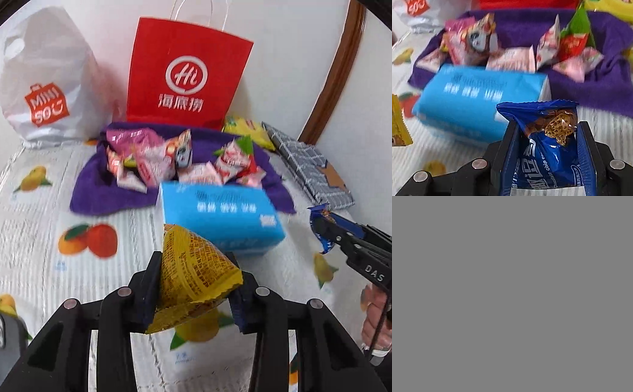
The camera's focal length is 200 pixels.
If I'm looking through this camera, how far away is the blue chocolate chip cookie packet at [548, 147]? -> 11.1 centimeters
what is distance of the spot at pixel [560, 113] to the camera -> 12.0 centimeters
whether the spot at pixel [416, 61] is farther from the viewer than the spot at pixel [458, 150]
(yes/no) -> yes
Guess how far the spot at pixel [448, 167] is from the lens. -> 22.9 centimeters
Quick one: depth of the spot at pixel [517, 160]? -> 11.2 centimeters
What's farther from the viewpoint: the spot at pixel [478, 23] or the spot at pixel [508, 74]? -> the spot at pixel [478, 23]
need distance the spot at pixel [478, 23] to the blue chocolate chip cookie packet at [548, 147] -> 22.9 centimeters
